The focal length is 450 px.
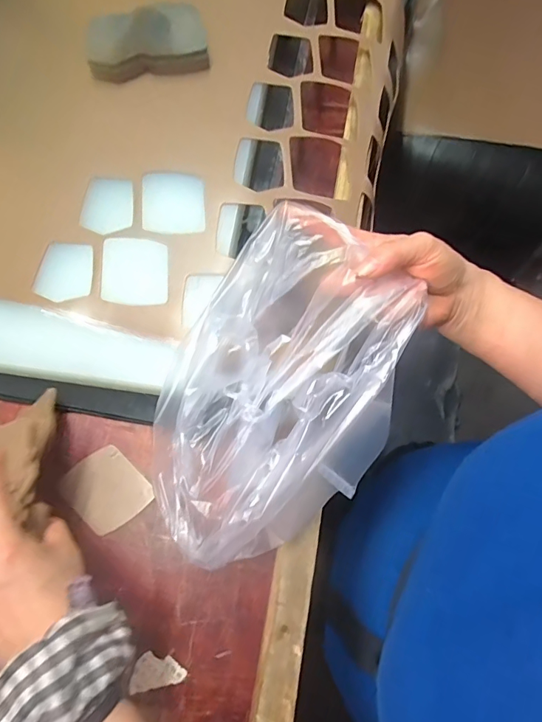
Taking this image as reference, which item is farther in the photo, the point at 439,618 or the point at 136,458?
the point at 136,458

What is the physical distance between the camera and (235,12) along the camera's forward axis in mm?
542

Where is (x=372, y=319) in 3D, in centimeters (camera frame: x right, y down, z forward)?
(7.2, -2.9, 31.6)

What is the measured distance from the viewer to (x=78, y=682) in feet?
0.846

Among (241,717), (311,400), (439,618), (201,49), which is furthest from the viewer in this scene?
(201,49)

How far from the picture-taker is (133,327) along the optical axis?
41.0cm

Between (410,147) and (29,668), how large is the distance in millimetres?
1154

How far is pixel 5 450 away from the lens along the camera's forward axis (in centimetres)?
32.9

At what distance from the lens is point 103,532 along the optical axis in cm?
39.5

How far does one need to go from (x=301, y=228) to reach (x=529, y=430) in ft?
0.700

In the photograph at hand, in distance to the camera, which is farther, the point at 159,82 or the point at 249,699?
the point at 159,82

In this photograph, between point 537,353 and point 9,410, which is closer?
point 537,353

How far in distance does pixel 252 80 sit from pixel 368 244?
0.920ft

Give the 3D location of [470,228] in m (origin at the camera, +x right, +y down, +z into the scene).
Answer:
(0.537, -0.354, 1.207)

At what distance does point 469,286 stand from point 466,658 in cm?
25.8

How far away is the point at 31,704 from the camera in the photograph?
24.4cm

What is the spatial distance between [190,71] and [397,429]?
3.581 ft

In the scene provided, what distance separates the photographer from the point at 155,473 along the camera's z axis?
0.361 metres

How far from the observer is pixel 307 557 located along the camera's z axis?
371 millimetres

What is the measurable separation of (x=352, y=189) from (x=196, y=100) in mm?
188

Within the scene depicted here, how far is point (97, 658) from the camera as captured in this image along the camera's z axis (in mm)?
271

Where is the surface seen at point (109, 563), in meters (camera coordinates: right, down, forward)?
(-0.140, 0.177, 0.390)

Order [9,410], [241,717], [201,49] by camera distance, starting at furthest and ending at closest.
[201,49], [9,410], [241,717]
